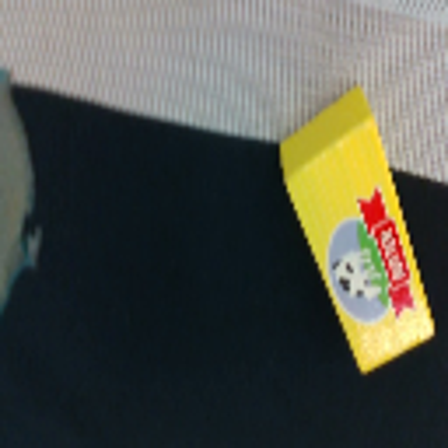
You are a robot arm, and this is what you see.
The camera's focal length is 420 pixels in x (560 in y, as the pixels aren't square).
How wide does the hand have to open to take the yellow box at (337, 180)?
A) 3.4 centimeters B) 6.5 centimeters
A) 3.4 centimeters
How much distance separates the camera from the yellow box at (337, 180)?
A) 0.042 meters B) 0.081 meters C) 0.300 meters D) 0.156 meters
D) 0.156 meters
